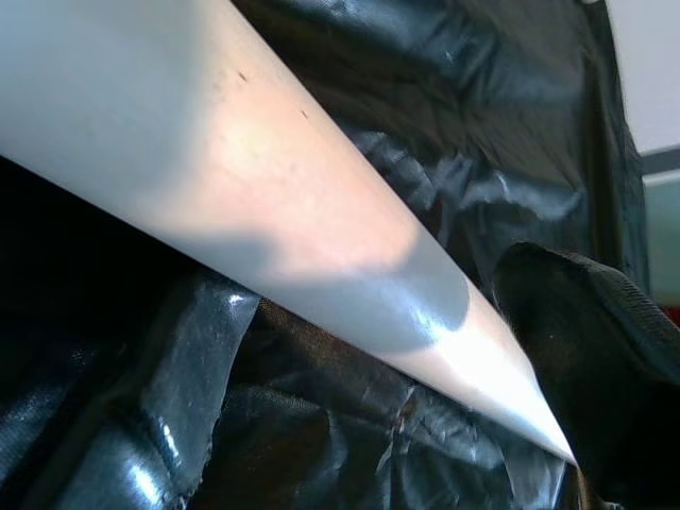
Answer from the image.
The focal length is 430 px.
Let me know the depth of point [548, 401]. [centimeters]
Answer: 8.0 centimeters
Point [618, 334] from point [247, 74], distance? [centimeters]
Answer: 6.9 centimeters
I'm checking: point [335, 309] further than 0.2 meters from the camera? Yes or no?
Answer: no
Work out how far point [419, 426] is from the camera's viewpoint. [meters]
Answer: 0.136 meters
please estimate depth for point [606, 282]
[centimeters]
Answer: 7.1 centimeters
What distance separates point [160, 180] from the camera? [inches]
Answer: 2.5 inches
